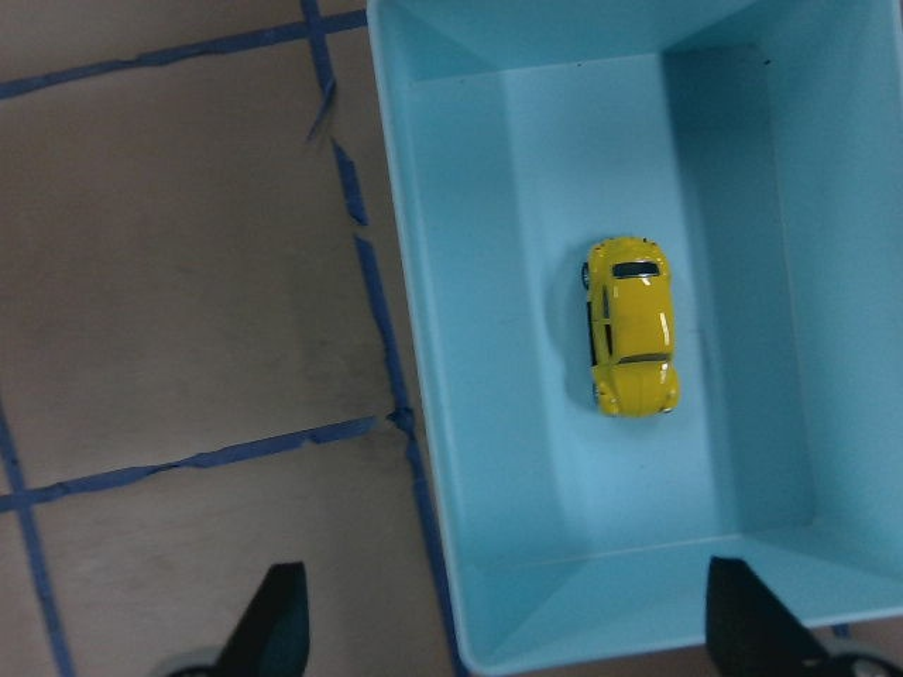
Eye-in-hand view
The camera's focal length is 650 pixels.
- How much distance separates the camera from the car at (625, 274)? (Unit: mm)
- It's roughly 360 mm from the lens.
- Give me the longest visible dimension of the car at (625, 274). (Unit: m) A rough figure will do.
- Best guess, 0.10 m.
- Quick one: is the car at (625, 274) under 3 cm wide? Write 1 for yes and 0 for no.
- 0
